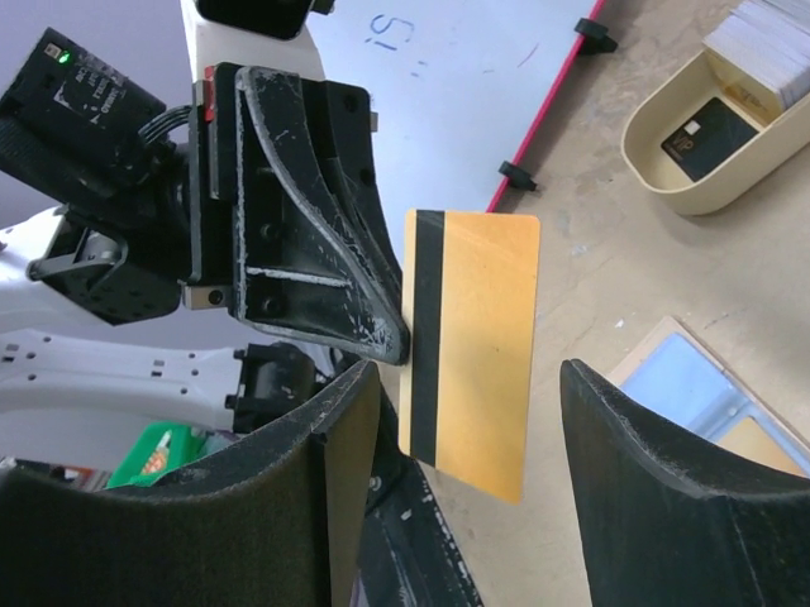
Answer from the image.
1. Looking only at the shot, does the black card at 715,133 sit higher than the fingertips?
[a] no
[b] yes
b
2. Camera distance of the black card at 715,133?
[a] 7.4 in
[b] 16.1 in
b
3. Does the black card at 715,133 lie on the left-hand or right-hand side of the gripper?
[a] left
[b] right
b
